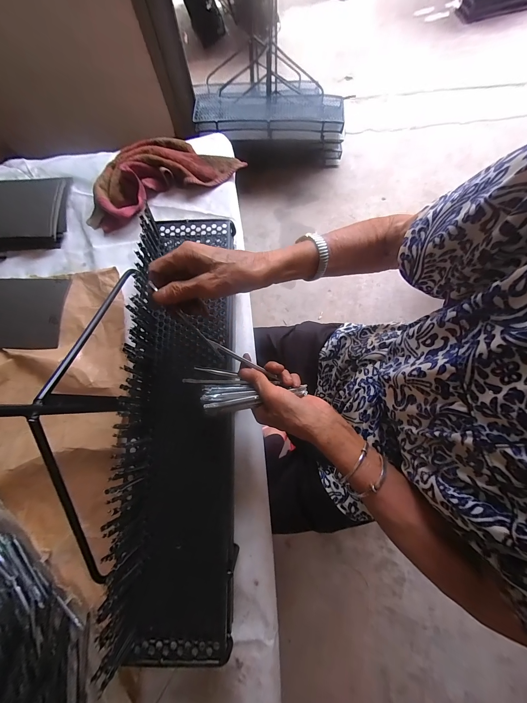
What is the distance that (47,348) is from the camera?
1.599 ft

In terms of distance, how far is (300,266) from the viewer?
338mm

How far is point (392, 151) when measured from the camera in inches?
58.19

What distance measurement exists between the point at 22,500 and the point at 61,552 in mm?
105

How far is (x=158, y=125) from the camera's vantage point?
152.2 cm

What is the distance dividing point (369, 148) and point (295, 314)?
3.692 feet

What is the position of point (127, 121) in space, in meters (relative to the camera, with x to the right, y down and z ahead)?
(-0.759, -1.286, 1.460)

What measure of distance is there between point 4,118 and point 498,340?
208.1cm

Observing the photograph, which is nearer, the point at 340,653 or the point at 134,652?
the point at 134,652

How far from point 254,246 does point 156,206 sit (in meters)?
0.782

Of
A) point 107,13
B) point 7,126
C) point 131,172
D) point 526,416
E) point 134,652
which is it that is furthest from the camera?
point 7,126

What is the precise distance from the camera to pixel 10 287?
0.521 meters

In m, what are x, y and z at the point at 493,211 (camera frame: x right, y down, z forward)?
(0.182, -0.110, 0.206)

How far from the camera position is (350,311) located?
1196 mm

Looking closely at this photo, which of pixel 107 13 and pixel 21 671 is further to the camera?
pixel 107 13

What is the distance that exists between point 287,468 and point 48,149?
2012 millimetres

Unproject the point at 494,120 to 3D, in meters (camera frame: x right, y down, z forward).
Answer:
(1.259, -1.258, 1.419)

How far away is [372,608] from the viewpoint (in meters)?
0.896

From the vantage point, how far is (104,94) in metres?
1.324

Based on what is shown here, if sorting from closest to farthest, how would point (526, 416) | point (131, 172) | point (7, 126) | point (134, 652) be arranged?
1. point (526, 416)
2. point (134, 652)
3. point (131, 172)
4. point (7, 126)

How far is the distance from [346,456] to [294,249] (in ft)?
0.830

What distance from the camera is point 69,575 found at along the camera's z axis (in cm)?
39.4

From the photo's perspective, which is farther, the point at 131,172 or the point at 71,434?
the point at 131,172
